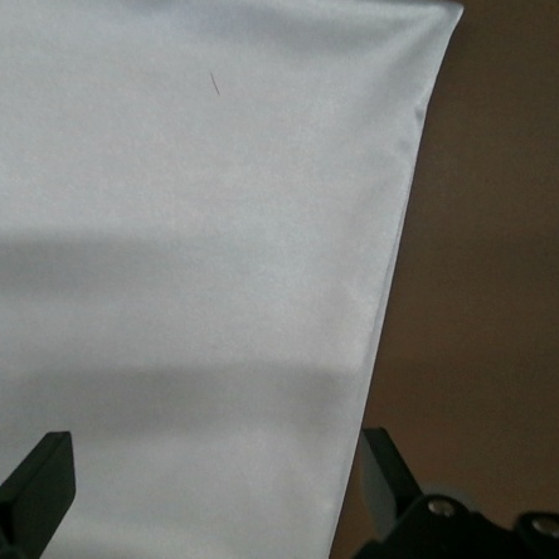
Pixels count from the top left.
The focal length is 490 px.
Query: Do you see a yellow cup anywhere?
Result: No.
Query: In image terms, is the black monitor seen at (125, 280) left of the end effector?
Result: I can't see the black monitor here.
